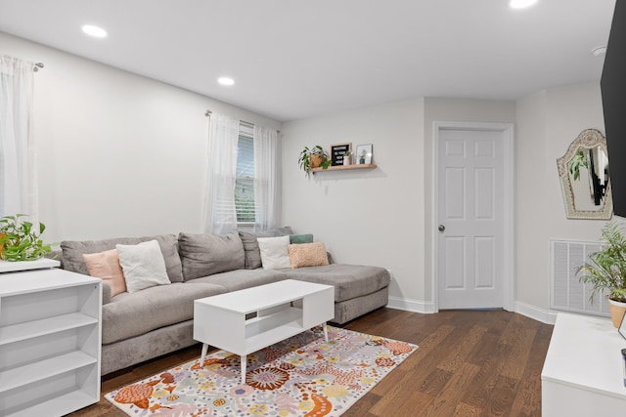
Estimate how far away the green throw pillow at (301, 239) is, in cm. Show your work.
Opposite edges: (289, 239), (313, 238)
Real span ~ 30.8 cm
Span in pixels = sqrt((313 - 289)**2 + (239 - 238)**2) = 24 px
Focal length ~ 360 px
Depth = focal length * real span / span in pixels = 360 * 30.8 / 24 = 462.0 cm
